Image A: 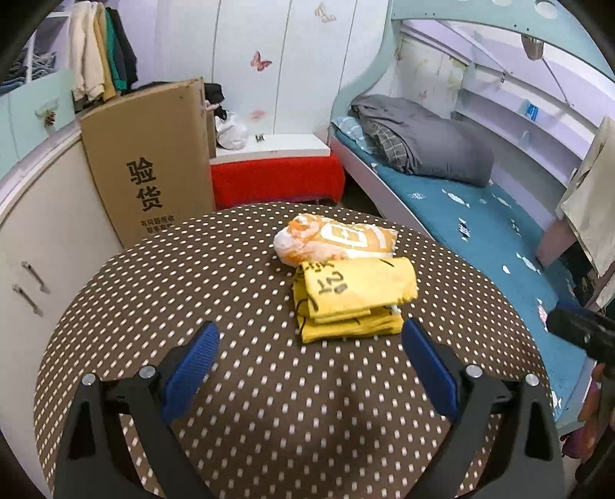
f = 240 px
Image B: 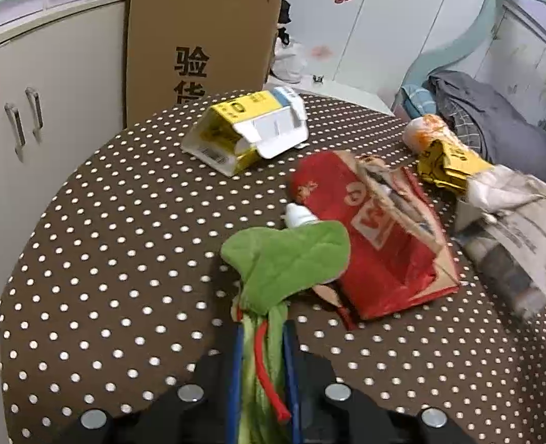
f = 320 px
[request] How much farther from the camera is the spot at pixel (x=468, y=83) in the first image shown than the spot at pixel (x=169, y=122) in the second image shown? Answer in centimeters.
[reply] 96.1 centimeters
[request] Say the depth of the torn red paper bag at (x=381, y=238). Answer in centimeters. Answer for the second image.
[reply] 16.2 centimeters
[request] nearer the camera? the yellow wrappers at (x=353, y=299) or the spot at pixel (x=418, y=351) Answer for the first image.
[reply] the spot at pixel (x=418, y=351)
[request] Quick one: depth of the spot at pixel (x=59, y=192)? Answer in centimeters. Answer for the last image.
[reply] 17.7 centimeters
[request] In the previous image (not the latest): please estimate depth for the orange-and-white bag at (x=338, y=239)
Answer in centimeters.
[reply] 19.5 centimeters
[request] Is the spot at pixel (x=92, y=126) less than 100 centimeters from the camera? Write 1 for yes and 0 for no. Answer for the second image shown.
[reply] 1
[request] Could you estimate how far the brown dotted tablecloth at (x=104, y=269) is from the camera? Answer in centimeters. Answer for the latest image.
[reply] 14.8 centimeters
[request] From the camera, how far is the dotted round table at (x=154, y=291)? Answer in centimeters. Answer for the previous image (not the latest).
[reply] 18.5 centimeters
